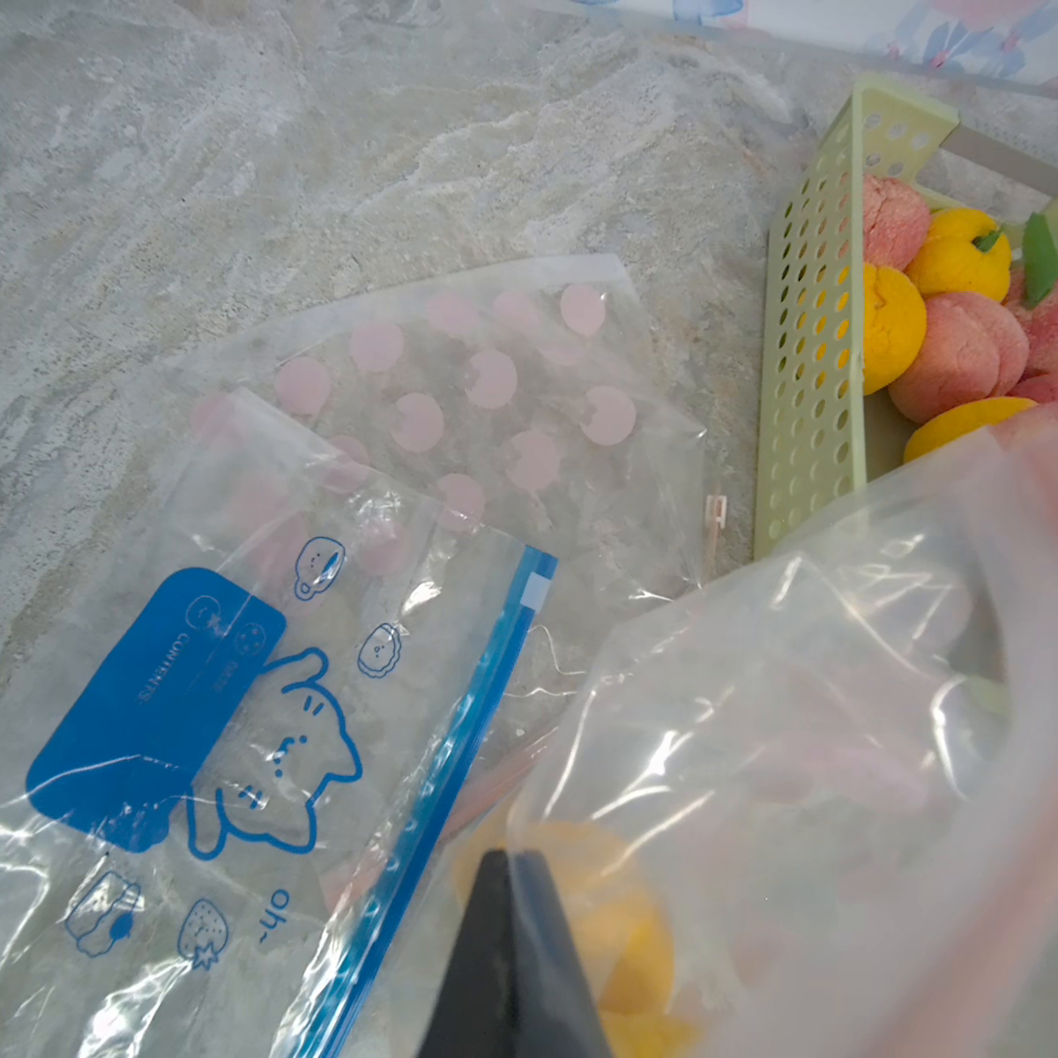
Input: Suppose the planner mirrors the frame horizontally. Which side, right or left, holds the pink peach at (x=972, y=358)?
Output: left
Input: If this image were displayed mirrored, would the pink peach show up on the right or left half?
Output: left
